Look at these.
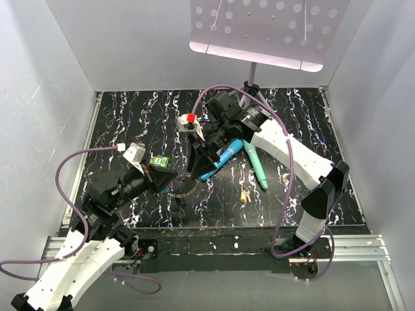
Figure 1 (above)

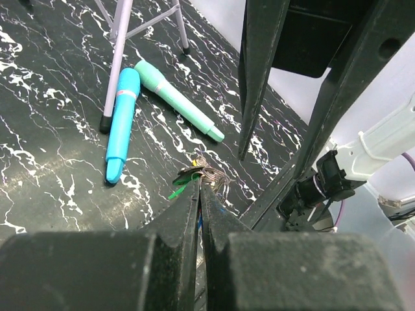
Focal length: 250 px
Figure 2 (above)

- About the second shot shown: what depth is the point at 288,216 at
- 54.9 cm
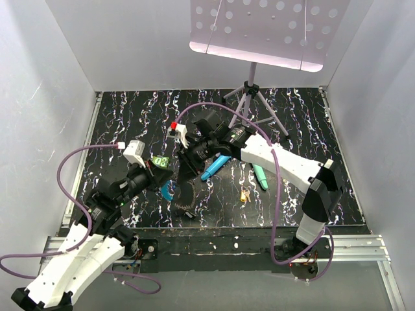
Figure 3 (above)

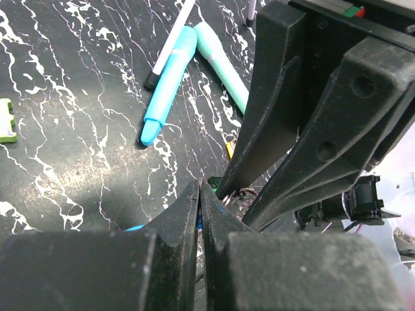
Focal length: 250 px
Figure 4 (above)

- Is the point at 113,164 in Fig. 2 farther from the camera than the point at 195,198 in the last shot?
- yes
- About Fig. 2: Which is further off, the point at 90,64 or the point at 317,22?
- the point at 90,64
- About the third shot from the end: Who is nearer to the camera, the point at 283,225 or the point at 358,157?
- the point at 358,157
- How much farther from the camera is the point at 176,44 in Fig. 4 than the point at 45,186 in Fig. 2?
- 7.5 cm
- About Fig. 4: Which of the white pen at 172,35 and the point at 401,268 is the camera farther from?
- the point at 401,268
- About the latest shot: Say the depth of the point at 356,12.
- 9.6 cm
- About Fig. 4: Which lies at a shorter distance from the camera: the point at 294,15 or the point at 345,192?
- the point at 294,15
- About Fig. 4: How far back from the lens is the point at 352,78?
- 9.0 cm
